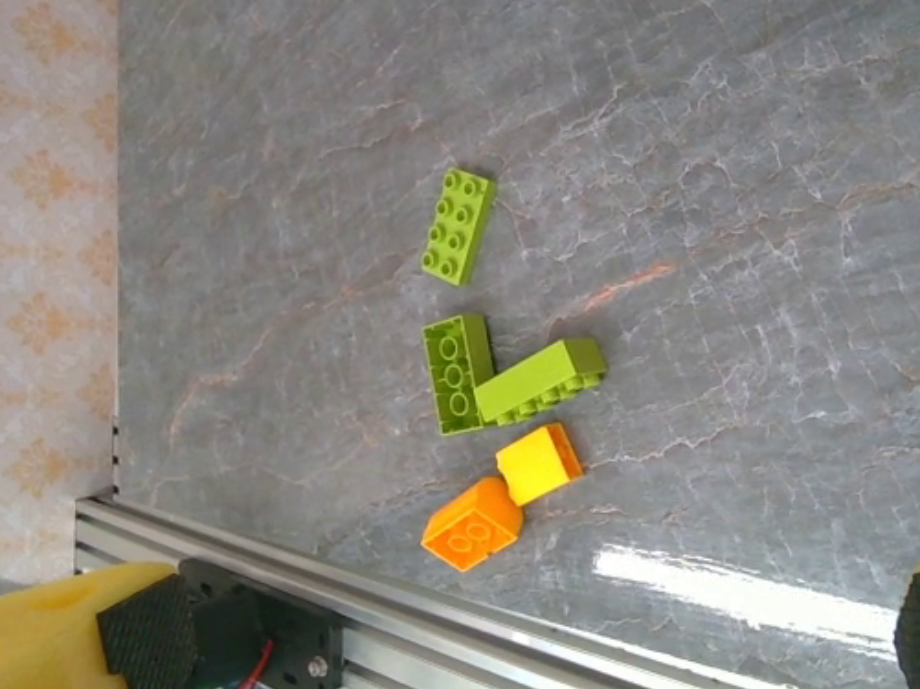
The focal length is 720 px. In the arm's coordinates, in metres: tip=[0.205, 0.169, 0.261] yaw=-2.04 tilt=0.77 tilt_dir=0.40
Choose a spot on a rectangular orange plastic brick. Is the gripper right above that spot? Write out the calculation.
Rectangular orange plastic brick: pixel (482, 522)
Going straight down, the gripper lands at: (904, 417)
Offset right in the image ~ -0.202 m
Offset up in the image ~ -0.066 m
Image right, in the arm's axes = (cos(yaw), sin(yaw)) = (cos(-2.04), sin(-2.04)) = (-0.452, -0.892)
Image up, in the arm's axes = (-sin(yaw), cos(yaw)) = (0.892, -0.452)
Move = offset right * image right + offset up * image up = -0.202 * (-0.452, -0.892) + (-0.066) * (0.892, -0.452) = (0.032, 0.210) m
New position = tip + move = (0.205, 0.169) + (0.032, 0.210) = (0.237, 0.379) m
Distance to move = sqrt(0.032**2 + 0.210**2) = 0.212 m
Lined up (within 0.02 m)? 0.212 >= 0.02, so no
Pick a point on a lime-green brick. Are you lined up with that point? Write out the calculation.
Lime-green brick: pixel (572, 366)
Going straight down, the gripper lands at: (904, 417)
Offset right in the image ~ -0.140 m
Offset up in the image ~ 0.020 m
Image right, in the arm's axes = (cos(yaw), sin(yaw)) = (cos(-2.04), sin(-2.04)) = (-0.452, -0.892)
Image up, in the arm's axes = (-sin(yaw), cos(yaw)) = (0.892, -0.452)
Move = offset right * image right + offset up * image up = -0.140 * (-0.452, -0.892) + 0.020 * (0.892, -0.452) = (0.081, 0.116) m
New position = tip + move = (0.205, 0.169) + (0.081, 0.116) = (0.286, 0.285) m
Distance to move = sqrt(0.081**2 + 0.116**2) = 0.141 m
Lined up (within 0.02 m)? 0.141 >= 0.02, so no
